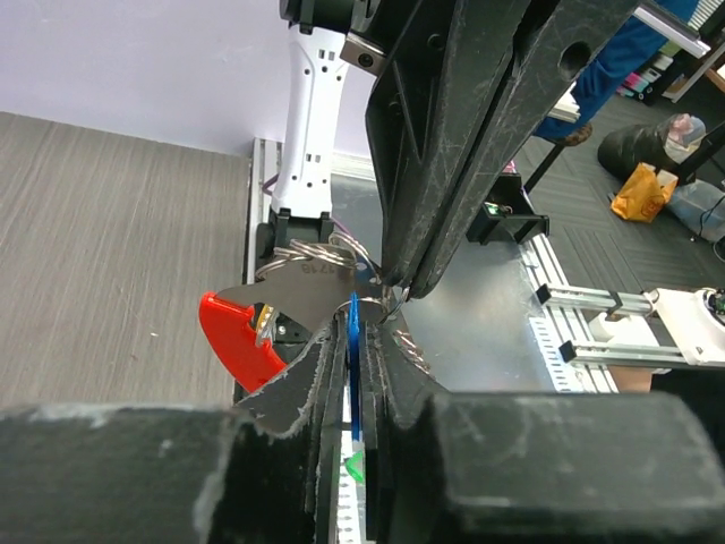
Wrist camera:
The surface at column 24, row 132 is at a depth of 25 in.
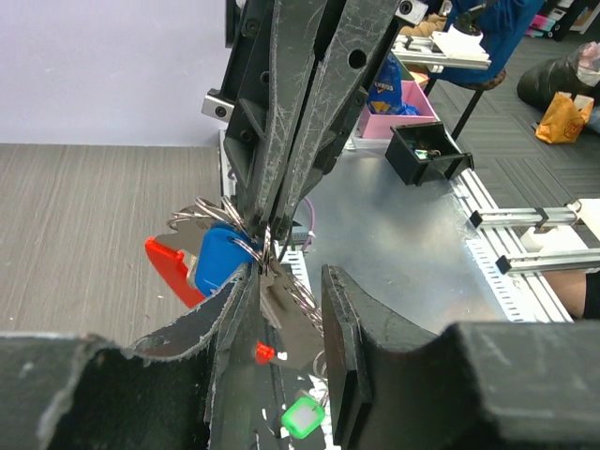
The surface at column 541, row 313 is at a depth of 25 in.
